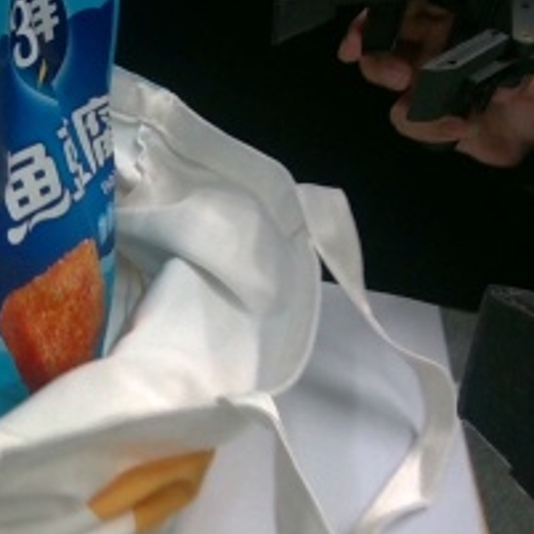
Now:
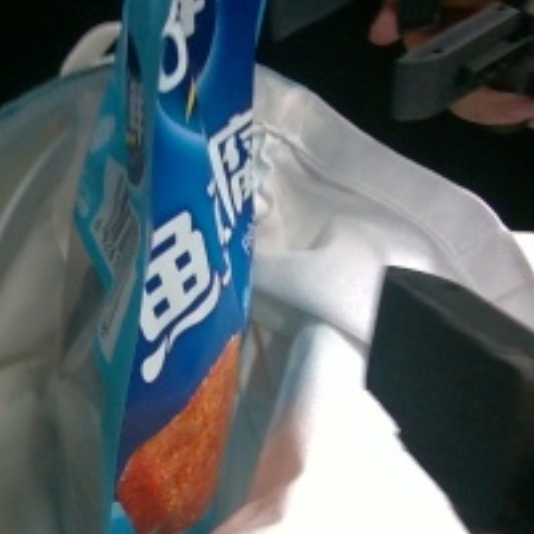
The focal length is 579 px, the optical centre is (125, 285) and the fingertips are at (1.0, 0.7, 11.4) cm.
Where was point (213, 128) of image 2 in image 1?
[77, 104]
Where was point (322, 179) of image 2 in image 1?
[183, 158]
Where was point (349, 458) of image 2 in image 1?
[169, 330]
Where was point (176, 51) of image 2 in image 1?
[29, 45]
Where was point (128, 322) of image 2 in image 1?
out of view
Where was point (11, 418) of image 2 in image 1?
out of view
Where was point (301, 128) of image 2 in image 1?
[164, 119]
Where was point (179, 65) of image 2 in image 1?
[32, 53]
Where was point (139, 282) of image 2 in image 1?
[2, 177]
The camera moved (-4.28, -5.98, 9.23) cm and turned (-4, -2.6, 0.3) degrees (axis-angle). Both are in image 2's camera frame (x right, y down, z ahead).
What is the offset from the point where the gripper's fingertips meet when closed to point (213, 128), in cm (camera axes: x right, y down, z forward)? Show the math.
Same point in image 1: (77, 104)
Lens distortion: small
With the camera's turn undone = (77, 104) rotated by (4, 2.6, -0.3) degrees = (101, 59)
Parallax in x = 101 − 213 = -112 px
Pixels from centre = 101 − 125 = -24 px
Depth = (focal length × move right − pixels from centre × move ahead) / parallax = (579 × (-4.28) − (-24) × 9.23) / (-112) = (-2478.12 − (-221.52)) / (-112) = -2256.6 / (-112) = 20.1 cm
Right of the camera = (x − centre x) × depth / focal length = (213 − 125) × 20.1 / 579 = 3.1 cm
Down from the camera = (y − centre y) × depth / focal length = (128 − 285) × 20.1 / 579 = -5.5 cm
Offset = (right, down, depth) − fingertips = (3.1, -5.5, 20.1) − (1.0, 0.7, 11.4) = (2.1, -6.2, 8.7) cm
Between the fingers? no
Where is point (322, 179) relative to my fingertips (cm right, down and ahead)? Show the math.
Same point in image 1: (183, 158)
Lens distortion: small
With the camera's turn undone = (183, 158) rotated by (4, 2.6, -0.3) degrees = (210, 114)
Parallax in x = 210 − 322 = -112 px
Pixels from centre = 210 − 125 = 85 px
Depth = (focal length × move right − pixels from centre × move ahead) / parallax = (579 × (-4.28) − 85 × 9.23) / (-112) = (-2478.12 − 784.55) / (-112) = -3262.67 / (-112) = 29.1 cm
Right of the camera = (x − centre x) × depth / focal length = (322 − 125) × 29.1 / 579 = 9.9 cm
Down from the camera = (y − centre y) × depth / focal length = (179 − 285) × 29.1 / 579 = -5.3 cm
Offset = (right, down, depth) − fingertips = (9.9, -5.3, 29.1) − (1.0, 0.7, 11.4) = (8.9, -6.0, 17.7) cm
Between the fingers? no
